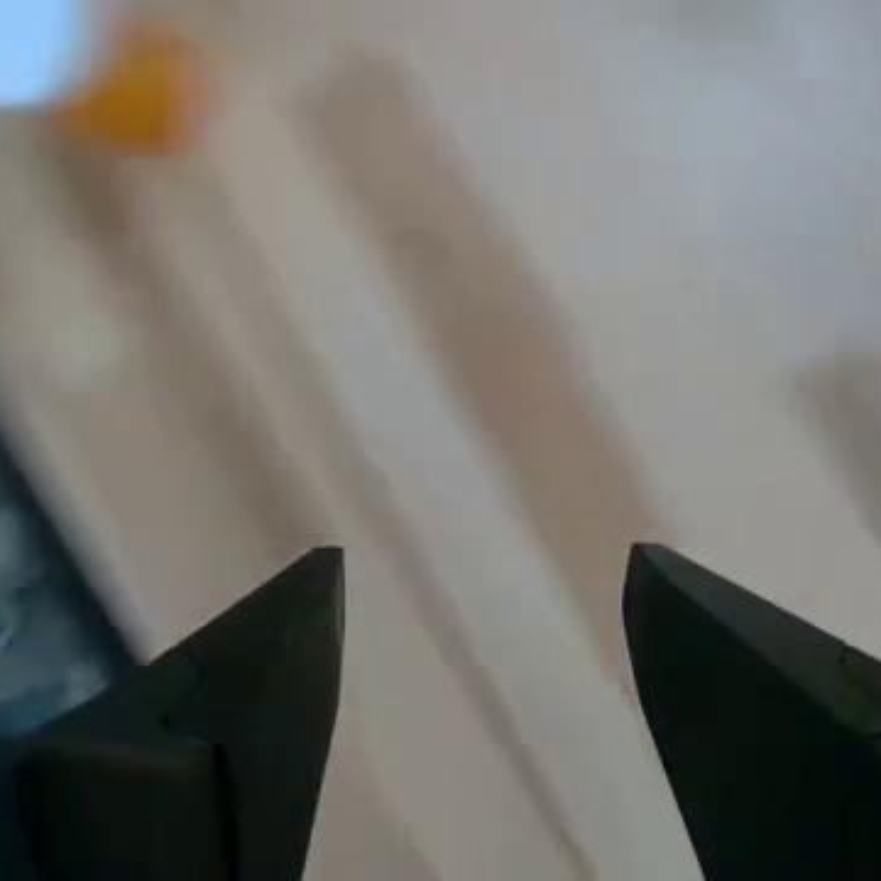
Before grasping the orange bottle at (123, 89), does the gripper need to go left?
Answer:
Yep
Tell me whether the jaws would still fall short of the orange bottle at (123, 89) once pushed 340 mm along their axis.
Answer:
Nope
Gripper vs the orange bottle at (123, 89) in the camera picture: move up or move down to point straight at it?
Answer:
Up
